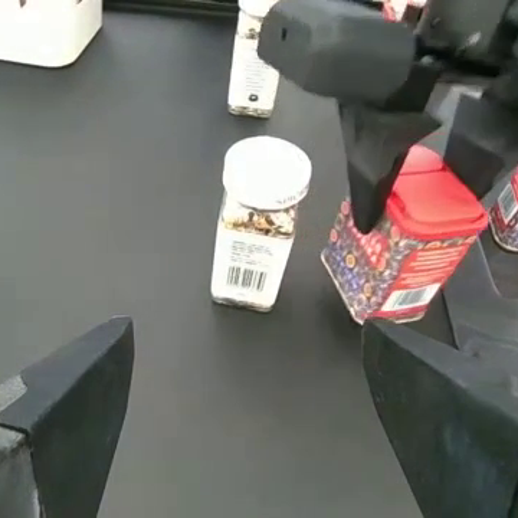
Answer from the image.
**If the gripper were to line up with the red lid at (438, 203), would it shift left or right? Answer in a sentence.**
In this image, the red lid at (438, 203) sits on the gripper's right.

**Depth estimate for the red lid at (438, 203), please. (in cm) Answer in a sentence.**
The distance from the camera to the red lid at (438, 203) is 22.6 cm.

